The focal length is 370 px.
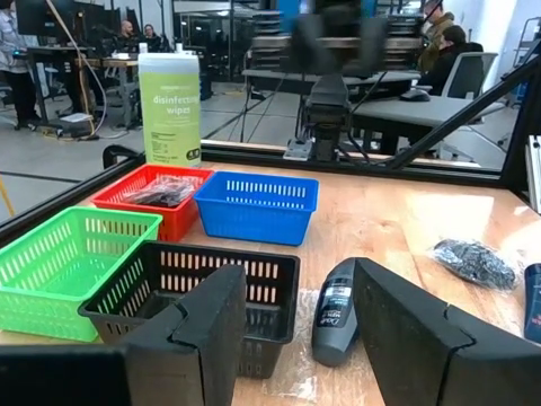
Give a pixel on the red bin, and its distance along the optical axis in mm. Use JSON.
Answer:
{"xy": [159, 194], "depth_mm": 480}

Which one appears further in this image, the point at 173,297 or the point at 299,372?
the point at 173,297

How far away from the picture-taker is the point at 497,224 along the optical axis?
1.844 feet

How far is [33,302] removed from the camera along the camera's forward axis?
279 millimetres

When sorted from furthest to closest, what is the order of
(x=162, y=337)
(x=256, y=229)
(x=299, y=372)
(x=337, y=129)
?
1. (x=337, y=129)
2. (x=256, y=229)
3. (x=299, y=372)
4. (x=162, y=337)

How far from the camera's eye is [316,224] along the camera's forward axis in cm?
53.6

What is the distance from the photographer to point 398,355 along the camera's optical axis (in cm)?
7.7

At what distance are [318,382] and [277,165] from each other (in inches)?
21.45

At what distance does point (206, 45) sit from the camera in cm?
387.9

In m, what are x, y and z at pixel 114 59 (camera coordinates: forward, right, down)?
(3.487, -1.507, -1.387)

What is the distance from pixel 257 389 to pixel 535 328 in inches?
10.23

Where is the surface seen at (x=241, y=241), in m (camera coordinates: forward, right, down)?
(0.480, -0.038, 0.051)

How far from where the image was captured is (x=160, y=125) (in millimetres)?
668

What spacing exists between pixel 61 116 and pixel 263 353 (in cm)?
464.7

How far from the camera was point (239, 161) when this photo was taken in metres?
0.79

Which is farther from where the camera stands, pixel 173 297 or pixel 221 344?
pixel 173 297

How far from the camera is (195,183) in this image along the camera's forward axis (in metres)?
0.55

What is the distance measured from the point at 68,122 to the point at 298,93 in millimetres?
3527
